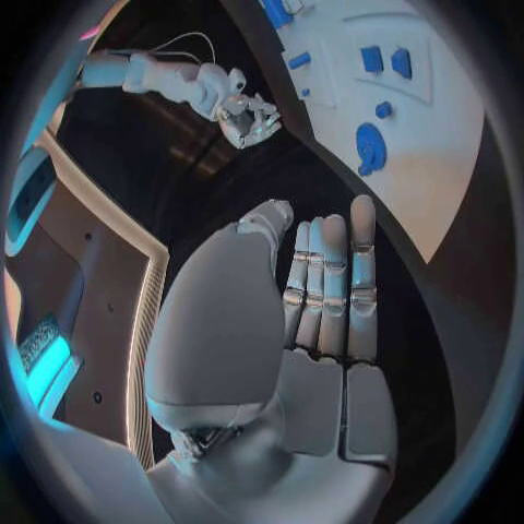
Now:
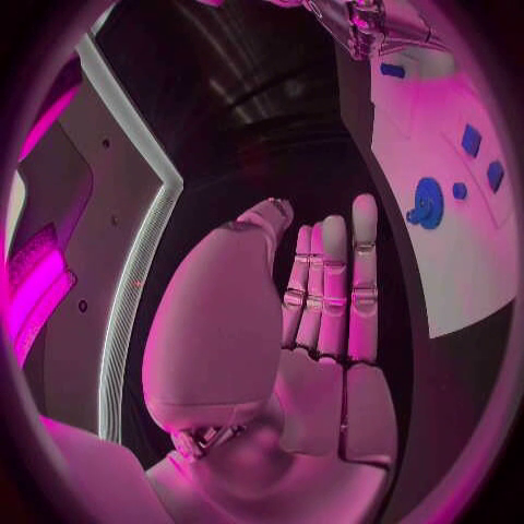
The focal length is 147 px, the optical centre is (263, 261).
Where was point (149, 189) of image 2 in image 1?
[137, 268]
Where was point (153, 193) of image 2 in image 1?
[142, 271]
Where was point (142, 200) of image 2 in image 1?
[134, 280]
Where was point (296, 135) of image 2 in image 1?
[257, 166]
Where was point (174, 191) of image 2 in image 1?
[161, 262]
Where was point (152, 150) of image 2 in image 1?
[133, 230]
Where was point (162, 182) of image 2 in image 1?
[148, 258]
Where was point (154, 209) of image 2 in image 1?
[147, 284]
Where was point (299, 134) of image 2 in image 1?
[260, 163]
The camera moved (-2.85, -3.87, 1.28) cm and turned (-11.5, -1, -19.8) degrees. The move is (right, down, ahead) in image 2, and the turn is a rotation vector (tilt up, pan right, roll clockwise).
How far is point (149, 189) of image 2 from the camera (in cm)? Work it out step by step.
Match in image 1: (137, 268)
Lens distortion: too large to triangulate
Estimated depth ≈ 112.9 cm
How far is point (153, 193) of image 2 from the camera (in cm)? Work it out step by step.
Match in image 1: (142, 271)
Lens distortion: too large to triangulate
Estimated depth ≈ 117.2 cm
